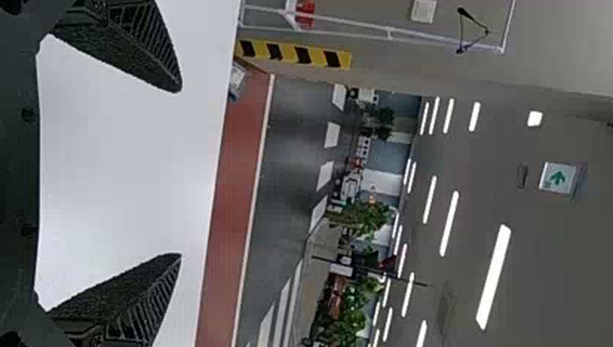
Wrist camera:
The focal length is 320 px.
How far back from the lens is the point at column 604, row 181?
2.28 metres
Say which is more distant from the camera: the point at column 45, row 285 or the point at column 244, row 283.
the point at column 244, row 283
the depth at the point at column 138, row 153?
0.35 metres
please estimate depth for the point at column 419, row 292
7.74 metres
Going by depth from the camera, is the point at column 502, row 27 the nearer one relative to the point at column 395, row 154?
yes
